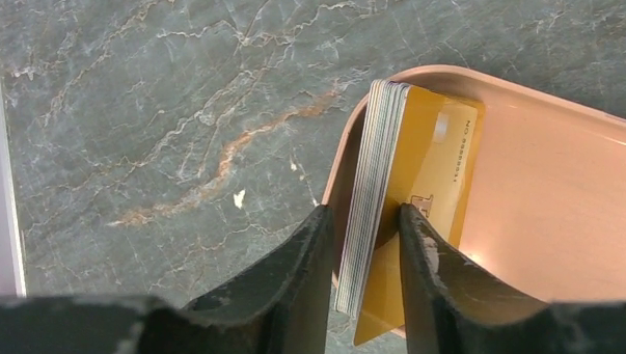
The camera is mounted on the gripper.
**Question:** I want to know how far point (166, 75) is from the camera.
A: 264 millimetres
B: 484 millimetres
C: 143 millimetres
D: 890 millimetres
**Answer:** A

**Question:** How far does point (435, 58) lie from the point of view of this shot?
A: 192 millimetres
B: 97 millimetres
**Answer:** A

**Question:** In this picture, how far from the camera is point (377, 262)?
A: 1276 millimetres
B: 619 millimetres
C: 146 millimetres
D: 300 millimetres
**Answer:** C

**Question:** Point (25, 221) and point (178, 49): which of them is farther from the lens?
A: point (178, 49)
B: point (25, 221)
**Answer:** B

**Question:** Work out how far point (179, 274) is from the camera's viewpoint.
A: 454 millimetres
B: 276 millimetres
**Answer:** B

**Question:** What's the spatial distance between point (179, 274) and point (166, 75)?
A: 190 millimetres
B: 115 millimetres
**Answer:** B

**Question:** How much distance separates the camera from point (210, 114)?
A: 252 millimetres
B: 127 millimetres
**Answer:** A

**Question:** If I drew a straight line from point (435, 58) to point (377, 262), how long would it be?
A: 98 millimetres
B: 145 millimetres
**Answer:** A

